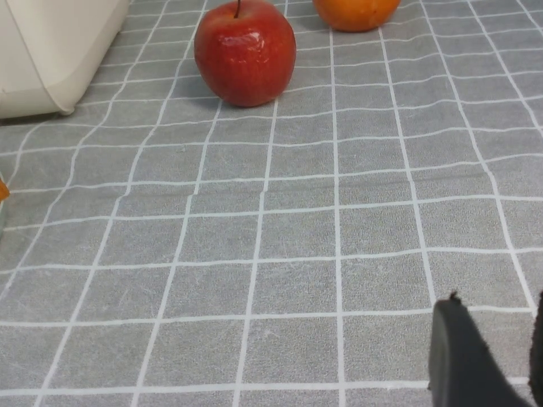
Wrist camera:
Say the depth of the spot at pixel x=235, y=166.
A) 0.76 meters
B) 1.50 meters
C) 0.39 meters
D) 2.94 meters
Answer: C)
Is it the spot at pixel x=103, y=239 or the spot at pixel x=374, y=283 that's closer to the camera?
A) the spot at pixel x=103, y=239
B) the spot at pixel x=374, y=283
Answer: B)
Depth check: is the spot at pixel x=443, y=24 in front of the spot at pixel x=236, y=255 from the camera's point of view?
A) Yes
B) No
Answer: B)
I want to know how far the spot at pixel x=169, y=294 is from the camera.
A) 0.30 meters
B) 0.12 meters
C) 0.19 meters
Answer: A)
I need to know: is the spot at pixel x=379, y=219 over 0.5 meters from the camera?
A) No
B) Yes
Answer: A)
